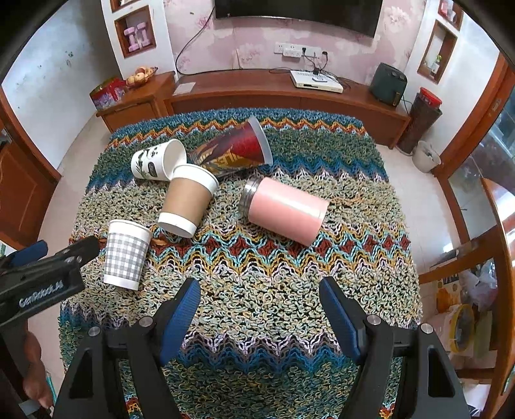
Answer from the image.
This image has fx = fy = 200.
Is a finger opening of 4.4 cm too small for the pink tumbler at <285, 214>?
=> yes
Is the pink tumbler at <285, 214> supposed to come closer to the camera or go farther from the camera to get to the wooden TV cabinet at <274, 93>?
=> farther
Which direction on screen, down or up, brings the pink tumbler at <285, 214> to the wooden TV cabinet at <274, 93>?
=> up
